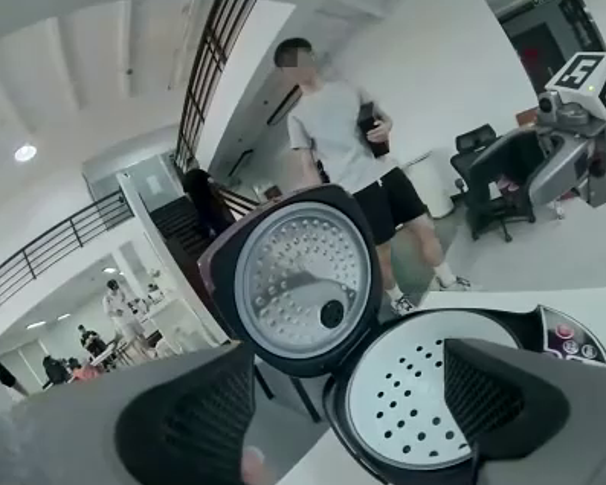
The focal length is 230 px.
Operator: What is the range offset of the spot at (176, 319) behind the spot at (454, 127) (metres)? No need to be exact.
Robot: The camera's distance to the spot at (176, 319) is greater than its distance to the spot at (454, 127) by 0.5 m.
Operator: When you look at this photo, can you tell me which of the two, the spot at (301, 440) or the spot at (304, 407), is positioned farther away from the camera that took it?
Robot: Between the spot at (301, 440) and the spot at (304, 407), the more distant from the lens is the spot at (304, 407).
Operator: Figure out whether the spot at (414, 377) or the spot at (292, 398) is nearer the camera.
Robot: Between the spot at (292, 398) and the spot at (414, 377), the lens is nearest to the spot at (414, 377).
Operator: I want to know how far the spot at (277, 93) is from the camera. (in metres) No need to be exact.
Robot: The distance between the camera and the spot at (277, 93) comes out to 3.0 m.
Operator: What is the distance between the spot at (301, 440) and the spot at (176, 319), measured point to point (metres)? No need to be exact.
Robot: The spot at (176, 319) lies at a distance from the spot at (301, 440) of about 2.2 m.
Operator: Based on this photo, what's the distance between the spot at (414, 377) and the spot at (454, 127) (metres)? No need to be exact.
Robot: The distance separating the spot at (414, 377) and the spot at (454, 127) is roughly 2.7 m.
